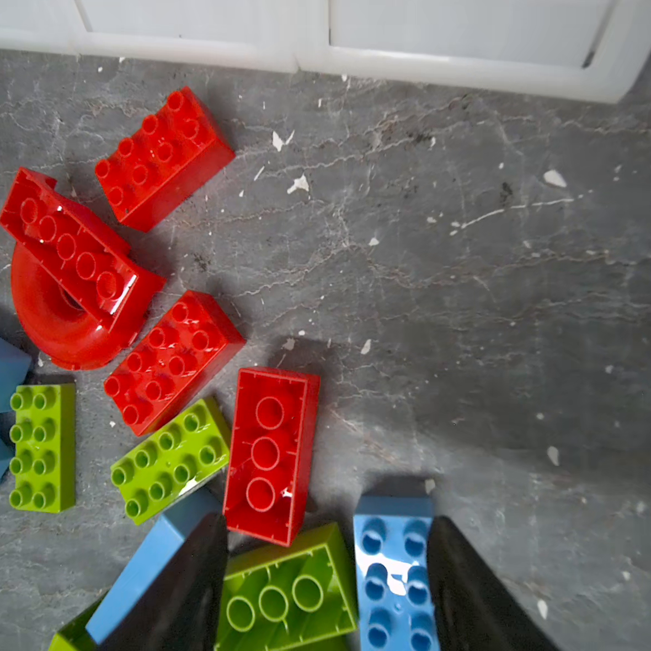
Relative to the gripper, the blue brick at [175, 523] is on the left.
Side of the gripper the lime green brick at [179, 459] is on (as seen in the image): left
